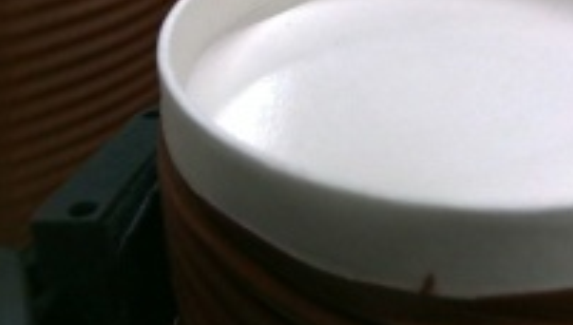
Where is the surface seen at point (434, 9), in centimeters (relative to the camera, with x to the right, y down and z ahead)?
(2.3, -2.4, 9.2)

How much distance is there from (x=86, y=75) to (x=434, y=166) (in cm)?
8.4

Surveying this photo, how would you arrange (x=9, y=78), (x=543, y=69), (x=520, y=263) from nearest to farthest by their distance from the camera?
1. (x=520, y=263)
2. (x=543, y=69)
3. (x=9, y=78)

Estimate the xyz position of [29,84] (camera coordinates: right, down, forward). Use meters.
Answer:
(-0.048, -0.015, 0.123)

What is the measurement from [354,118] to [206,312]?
1.05 inches

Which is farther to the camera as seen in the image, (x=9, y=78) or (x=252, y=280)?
(x=9, y=78)

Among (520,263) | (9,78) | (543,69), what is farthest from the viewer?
(9,78)

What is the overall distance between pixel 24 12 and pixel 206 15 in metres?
0.050

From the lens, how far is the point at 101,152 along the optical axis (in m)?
0.084

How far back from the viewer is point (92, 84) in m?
0.128

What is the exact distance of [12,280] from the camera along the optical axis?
69mm

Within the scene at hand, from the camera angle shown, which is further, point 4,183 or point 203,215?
point 4,183

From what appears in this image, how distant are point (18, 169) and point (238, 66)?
0.218 ft

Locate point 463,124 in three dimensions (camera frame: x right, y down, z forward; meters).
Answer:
(0.021, -0.004, 0.071)

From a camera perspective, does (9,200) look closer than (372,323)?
No

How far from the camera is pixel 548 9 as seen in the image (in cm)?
9.1

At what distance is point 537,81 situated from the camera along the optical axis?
77 mm

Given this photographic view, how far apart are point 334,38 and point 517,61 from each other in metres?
0.026

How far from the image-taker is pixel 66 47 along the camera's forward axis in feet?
0.403

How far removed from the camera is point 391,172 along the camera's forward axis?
65mm

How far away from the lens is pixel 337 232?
5.2 cm

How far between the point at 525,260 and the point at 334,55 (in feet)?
0.143

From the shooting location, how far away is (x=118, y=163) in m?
0.081
